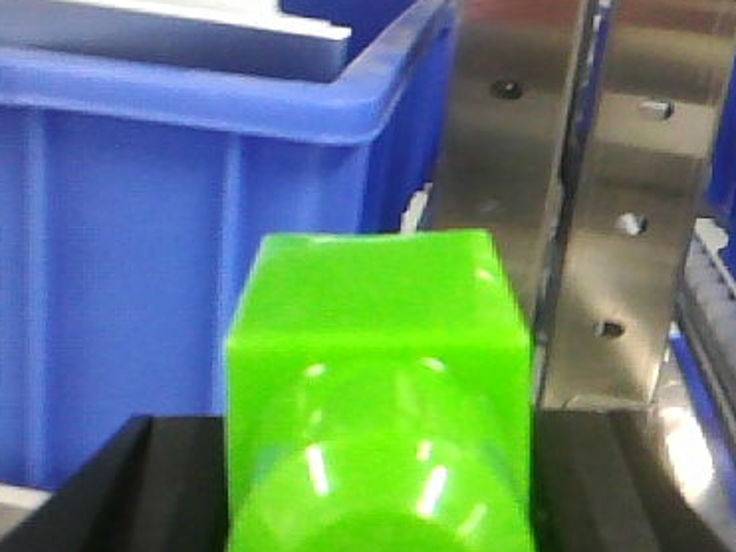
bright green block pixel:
375,443
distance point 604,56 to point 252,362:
297 mm
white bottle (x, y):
White bottle not found
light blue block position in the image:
Not in the image
